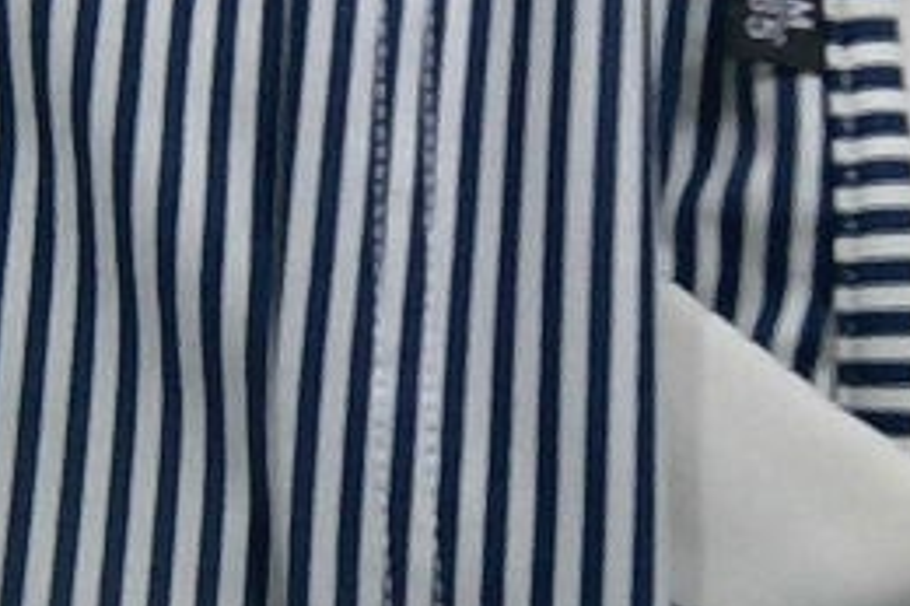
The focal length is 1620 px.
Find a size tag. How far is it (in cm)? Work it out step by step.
Location: (771, 15)
Endpoints: (726, 15), (820, 15)
Apparent size = 820 - 726 = 94 px
True size ~ 1.3 cm
Distance = focal length * true size / apparent size = 1620 * 1.3 / 94 = 22.4 cm
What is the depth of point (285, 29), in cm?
21.1
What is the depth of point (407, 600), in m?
0.201
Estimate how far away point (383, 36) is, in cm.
20.9
